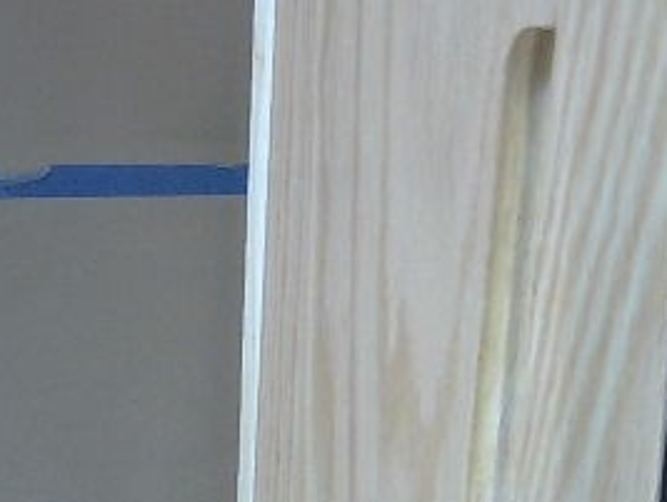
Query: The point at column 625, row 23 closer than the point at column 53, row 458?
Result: yes
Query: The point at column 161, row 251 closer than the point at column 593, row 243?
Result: no
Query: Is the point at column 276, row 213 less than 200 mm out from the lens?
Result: no
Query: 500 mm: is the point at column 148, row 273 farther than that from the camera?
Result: no
